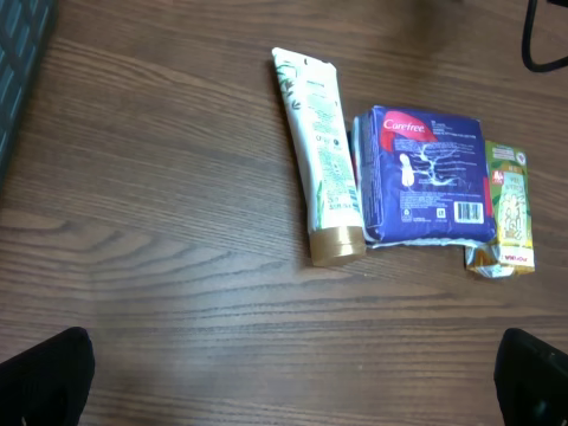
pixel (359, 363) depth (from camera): 0.346 metres
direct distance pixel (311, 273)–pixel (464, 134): 0.197 metres
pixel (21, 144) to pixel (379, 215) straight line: 0.305 metres
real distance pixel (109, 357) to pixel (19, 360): 0.252 metres
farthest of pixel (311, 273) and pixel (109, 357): pixel (311, 273)
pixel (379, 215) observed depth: 0.331 metres
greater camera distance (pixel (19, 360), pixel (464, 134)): pixel (464, 134)
